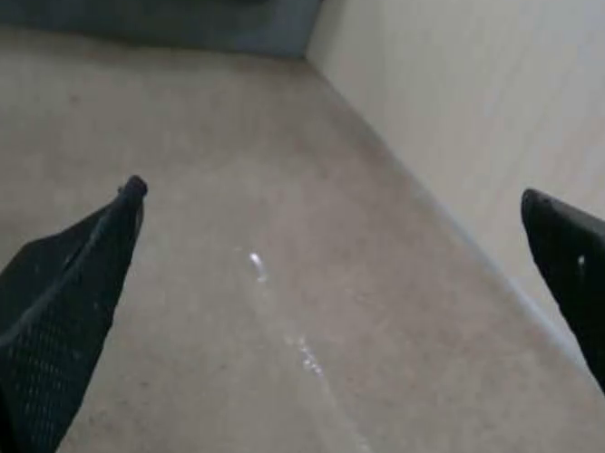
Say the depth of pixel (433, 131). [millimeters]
The camera is 771 mm from pixel (433, 131).
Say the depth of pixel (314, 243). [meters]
The depth is 0.552 m.
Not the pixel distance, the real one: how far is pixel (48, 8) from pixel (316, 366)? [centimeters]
It's about 53.0 cm.
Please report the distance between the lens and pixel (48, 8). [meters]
It's roughly 0.613 m from the lens.
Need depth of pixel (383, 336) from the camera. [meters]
The depth is 0.494 m.
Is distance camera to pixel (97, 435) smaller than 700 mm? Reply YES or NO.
YES
